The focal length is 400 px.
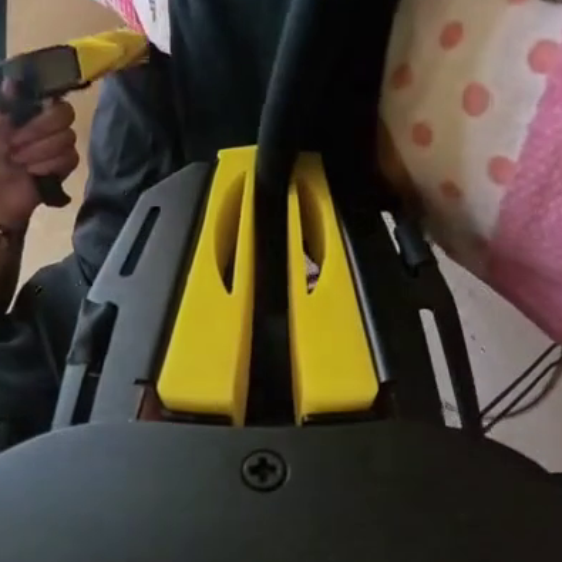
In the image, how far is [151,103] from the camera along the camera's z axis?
1.322ft

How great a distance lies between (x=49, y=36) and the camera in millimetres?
1321

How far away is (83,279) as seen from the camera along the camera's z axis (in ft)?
1.441

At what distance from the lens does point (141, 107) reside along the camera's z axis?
16.24 inches

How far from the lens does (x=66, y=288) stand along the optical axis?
16.90 inches

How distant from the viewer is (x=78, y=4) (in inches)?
50.57
